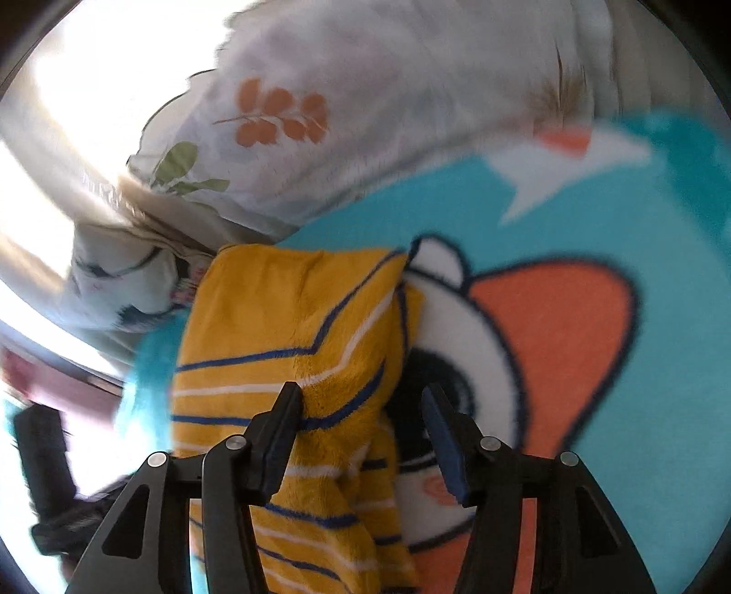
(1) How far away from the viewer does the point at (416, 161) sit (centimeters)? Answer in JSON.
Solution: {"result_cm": 21.6}
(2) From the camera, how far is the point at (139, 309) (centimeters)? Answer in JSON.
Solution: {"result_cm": 35.5}
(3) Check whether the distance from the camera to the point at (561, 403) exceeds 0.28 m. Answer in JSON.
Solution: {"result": false}
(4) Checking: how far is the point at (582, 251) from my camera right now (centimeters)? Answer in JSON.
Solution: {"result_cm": 13.1}
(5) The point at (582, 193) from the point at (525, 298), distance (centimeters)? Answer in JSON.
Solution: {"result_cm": 9.4}
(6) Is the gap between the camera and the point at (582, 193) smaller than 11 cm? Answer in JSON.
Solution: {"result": false}
